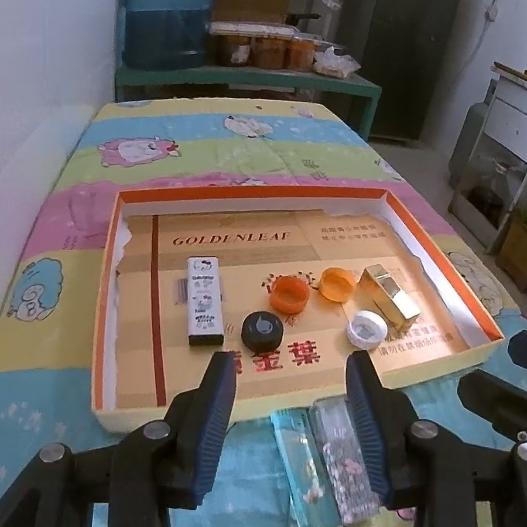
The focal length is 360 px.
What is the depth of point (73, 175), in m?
0.389
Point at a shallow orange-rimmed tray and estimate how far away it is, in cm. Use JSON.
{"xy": [263, 232], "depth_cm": 35.4}
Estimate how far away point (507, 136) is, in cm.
120.7
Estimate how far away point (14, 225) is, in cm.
27.3
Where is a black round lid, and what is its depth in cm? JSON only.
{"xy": [263, 330], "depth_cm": 25.0}
